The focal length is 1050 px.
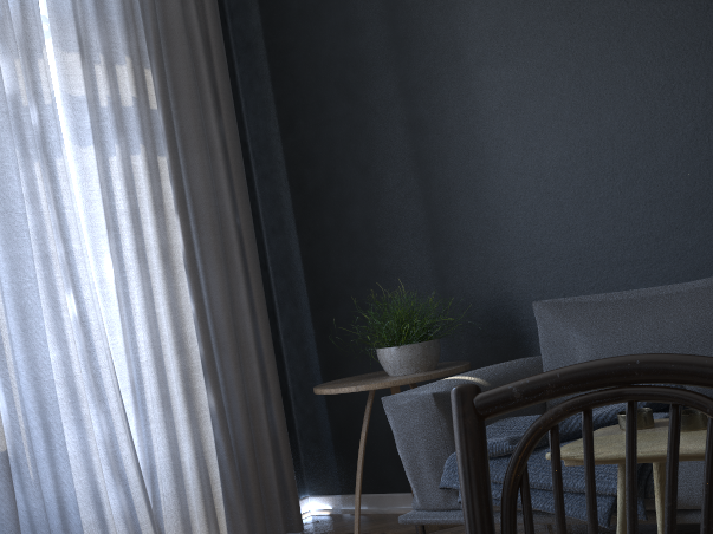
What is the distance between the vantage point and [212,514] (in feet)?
13.0

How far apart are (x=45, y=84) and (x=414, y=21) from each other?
59.1 inches

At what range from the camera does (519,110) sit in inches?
157

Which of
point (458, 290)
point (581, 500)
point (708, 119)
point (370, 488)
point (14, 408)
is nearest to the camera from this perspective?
point (581, 500)

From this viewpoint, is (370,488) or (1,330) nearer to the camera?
(1,330)

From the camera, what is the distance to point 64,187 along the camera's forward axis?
3591mm

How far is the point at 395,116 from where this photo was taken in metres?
4.31

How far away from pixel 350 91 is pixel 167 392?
4.91ft

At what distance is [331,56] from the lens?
447cm

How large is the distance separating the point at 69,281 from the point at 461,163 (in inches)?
62.4

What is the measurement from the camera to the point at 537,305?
3.66m

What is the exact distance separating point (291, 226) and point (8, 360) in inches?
65.3

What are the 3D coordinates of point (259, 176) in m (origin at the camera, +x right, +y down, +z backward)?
(-0.44, -0.41, -4.75)

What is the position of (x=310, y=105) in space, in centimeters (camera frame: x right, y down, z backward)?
(-20, -70, -456)

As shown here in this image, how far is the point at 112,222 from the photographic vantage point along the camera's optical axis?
3.77 meters

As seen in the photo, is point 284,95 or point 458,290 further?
point 284,95

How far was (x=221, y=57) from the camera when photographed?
4.39 meters

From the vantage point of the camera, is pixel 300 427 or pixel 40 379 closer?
pixel 40 379

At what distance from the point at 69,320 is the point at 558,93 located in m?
1.94

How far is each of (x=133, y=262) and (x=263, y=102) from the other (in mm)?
1223

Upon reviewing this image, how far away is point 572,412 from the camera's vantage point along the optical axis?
35.2 inches

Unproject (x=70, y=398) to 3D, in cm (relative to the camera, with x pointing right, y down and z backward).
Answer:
(-96, 44, -349)

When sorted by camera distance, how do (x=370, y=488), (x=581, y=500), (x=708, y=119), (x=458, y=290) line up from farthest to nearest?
(x=370, y=488)
(x=458, y=290)
(x=708, y=119)
(x=581, y=500)
